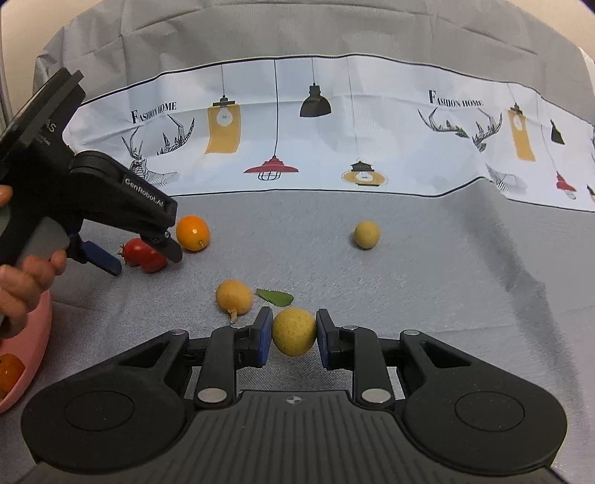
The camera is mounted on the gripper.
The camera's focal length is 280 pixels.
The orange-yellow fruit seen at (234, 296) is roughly 1.1 inches across.
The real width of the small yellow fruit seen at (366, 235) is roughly 1.0 inches.
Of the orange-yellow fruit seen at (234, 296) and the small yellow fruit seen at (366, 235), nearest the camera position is the orange-yellow fruit.
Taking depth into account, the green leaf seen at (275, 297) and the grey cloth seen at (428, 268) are 5.7 inches apart.
